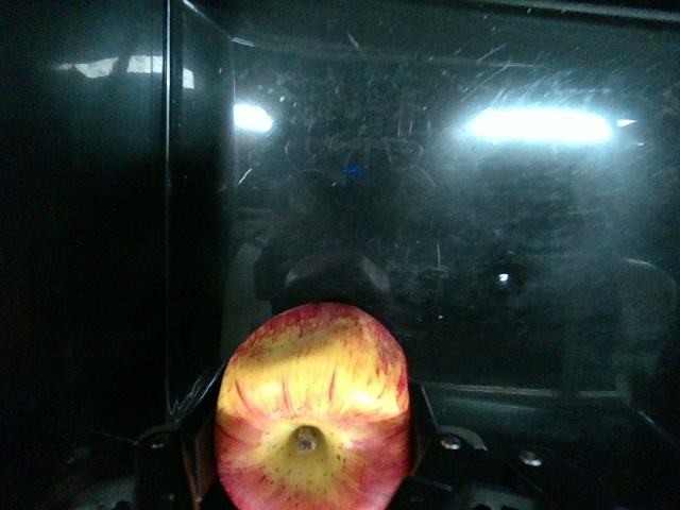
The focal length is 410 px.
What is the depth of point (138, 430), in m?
0.206
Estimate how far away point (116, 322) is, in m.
0.192
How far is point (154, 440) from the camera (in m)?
0.112
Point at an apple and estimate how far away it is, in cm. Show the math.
Pixel: (313, 409)
Edges: (217, 406), (409, 406)
Apparent span = 409 − 217 = 192 px
True span ≈ 6.0 cm
Depth = focal length × true span ÷ apparent span = 410 × 6.0 ÷ 192 = 12.8 cm
